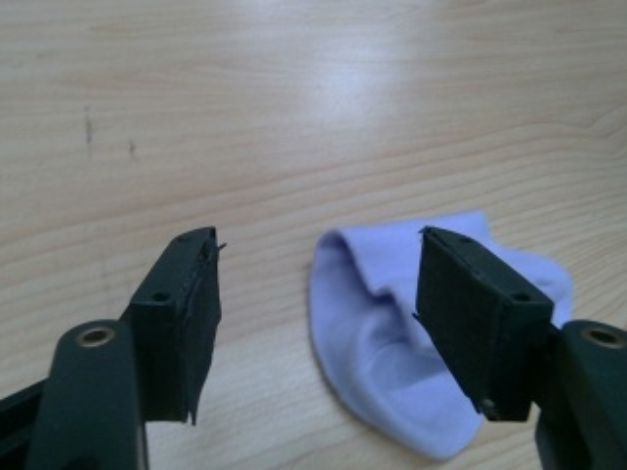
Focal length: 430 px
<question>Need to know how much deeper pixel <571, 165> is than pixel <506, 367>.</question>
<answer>19.1 centimetres</answer>
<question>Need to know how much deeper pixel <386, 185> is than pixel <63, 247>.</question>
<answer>5.7 centimetres</answer>
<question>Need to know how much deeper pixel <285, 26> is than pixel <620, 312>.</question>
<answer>9.5 centimetres</answer>
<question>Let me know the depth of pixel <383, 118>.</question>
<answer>26.4 centimetres</answer>
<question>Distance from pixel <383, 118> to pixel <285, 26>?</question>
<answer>11.0 centimetres</answer>
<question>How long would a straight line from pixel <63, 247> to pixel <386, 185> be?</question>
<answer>16.1 centimetres</answer>
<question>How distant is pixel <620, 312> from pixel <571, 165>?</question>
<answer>9.8 centimetres</answer>
